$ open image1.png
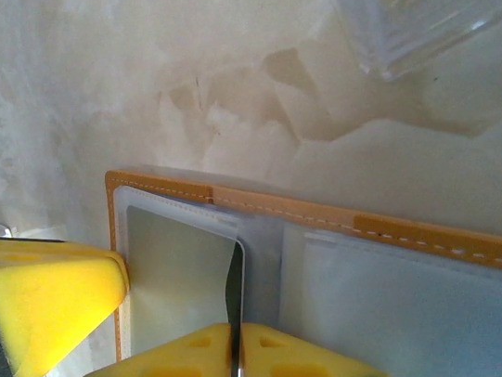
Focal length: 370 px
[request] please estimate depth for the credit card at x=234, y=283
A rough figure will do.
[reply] Close to 102mm.
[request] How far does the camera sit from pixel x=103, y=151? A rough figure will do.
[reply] Pixel x=103, y=151 sits about 143mm away.
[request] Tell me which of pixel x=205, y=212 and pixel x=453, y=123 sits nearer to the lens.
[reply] The closer one is pixel x=453, y=123.
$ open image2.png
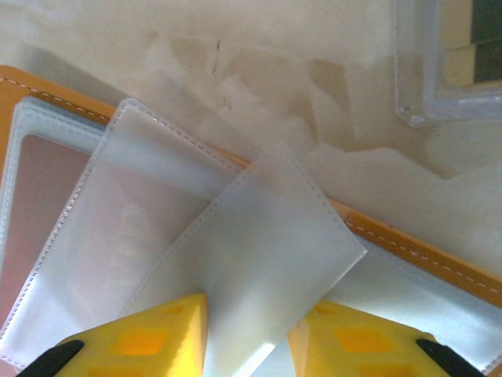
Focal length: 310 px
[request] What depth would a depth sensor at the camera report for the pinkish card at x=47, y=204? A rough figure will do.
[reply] It's roughly 90mm from the lens.
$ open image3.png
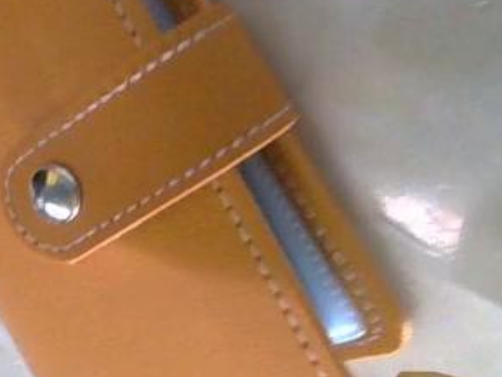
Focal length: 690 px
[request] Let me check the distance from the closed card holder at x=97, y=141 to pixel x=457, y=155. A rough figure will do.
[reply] Looks like 54mm.
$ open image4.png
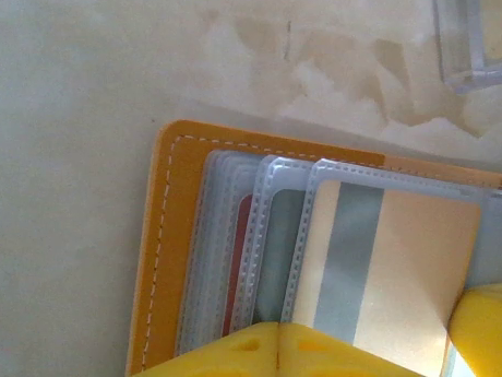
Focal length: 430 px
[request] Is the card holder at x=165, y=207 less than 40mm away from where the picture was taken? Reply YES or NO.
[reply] NO
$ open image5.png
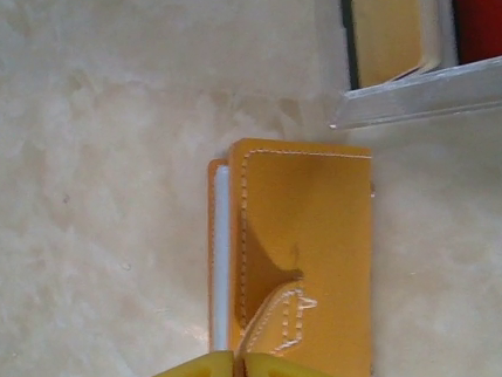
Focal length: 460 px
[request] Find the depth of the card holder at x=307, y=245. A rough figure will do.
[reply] Around 134mm.
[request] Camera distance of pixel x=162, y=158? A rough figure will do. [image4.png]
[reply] Roughly 88mm from the viewpoint.
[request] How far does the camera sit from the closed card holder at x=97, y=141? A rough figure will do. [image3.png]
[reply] It's 103mm away.
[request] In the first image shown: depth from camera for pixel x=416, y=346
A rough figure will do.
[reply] 71mm, roughly.
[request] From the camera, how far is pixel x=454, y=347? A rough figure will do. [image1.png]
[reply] About 66mm.
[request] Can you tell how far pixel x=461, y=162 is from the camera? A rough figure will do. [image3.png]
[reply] Estimated at 108mm.
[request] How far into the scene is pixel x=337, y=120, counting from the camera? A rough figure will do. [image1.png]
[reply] About 77mm.
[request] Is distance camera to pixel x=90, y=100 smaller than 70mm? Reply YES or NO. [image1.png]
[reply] NO
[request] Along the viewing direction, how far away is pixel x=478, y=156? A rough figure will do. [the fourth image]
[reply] Somewhere near 125mm.
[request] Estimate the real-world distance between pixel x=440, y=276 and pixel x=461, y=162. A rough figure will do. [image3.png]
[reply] My estimate is 20mm.
